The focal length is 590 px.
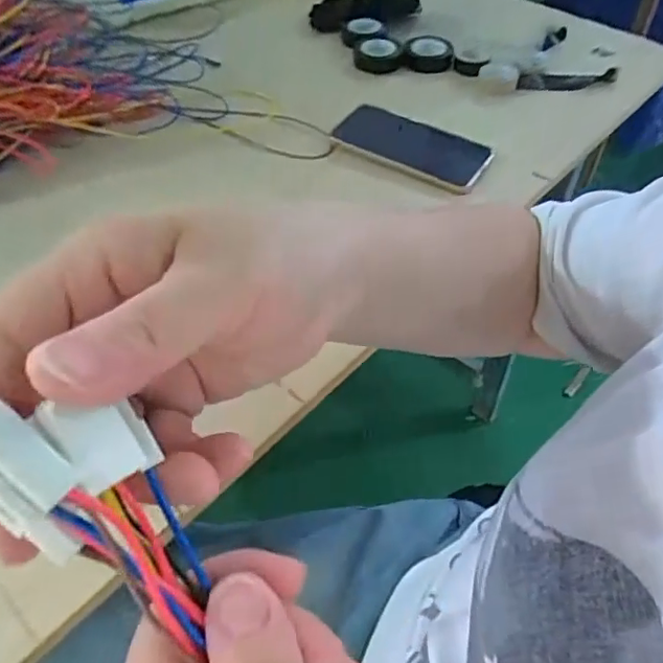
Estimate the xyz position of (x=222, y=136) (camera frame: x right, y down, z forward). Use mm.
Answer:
(-113, -203, 616)

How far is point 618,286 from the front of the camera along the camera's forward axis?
279mm

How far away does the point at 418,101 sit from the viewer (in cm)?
66.8

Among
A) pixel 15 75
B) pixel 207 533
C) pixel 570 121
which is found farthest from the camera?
pixel 570 121

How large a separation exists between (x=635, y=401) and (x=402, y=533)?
0.891ft

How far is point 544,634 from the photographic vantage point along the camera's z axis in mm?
210

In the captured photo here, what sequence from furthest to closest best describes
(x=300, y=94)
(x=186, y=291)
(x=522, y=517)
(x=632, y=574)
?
1. (x=300, y=94)
2. (x=522, y=517)
3. (x=632, y=574)
4. (x=186, y=291)

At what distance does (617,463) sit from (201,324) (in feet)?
0.54

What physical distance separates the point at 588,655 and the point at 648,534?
45 millimetres

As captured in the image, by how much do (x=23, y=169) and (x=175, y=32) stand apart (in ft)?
1.19

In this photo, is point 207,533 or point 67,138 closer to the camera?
point 207,533

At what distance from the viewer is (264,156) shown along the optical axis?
0.61m

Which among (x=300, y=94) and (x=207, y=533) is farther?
(x=300, y=94)

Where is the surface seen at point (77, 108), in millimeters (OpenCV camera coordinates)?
(-254, -225, 603)

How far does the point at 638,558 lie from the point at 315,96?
0.62 metres

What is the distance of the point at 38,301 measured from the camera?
15.6 centimetres

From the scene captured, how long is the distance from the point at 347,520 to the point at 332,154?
360mm

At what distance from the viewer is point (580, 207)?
328 mm

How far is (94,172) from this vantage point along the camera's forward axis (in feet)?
1.94

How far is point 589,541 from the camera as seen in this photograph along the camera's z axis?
0.21m

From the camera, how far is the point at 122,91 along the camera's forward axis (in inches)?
24.64

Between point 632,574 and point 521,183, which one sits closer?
point 632,574

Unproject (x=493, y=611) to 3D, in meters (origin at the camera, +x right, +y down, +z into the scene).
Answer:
(0.064, 0.110, 0.232)
